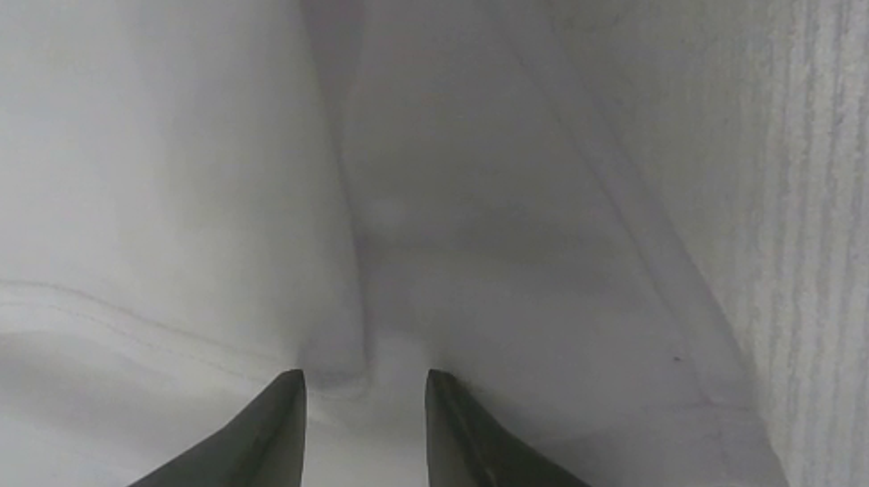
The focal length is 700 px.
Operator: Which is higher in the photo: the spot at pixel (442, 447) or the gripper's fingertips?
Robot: the gripper's fingertips
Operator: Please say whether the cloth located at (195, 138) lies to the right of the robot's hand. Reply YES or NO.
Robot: NO
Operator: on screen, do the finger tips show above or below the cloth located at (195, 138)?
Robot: below
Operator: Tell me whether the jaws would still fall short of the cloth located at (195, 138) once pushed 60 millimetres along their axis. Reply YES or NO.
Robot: NO
